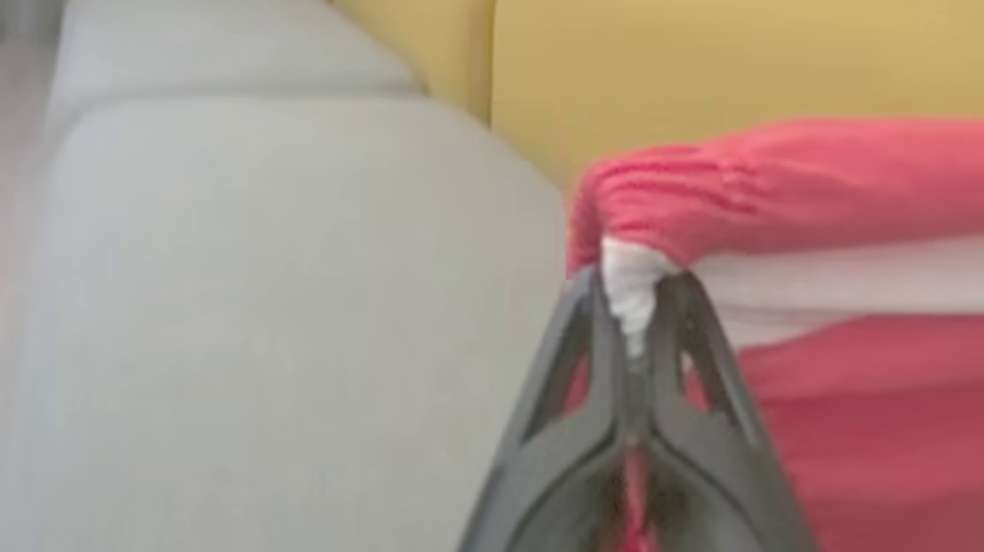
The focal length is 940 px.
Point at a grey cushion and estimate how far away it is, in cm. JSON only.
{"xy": [129, 50], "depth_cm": 157.0}
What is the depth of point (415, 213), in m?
0.950
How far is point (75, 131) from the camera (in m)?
1.179
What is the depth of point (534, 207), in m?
1.024
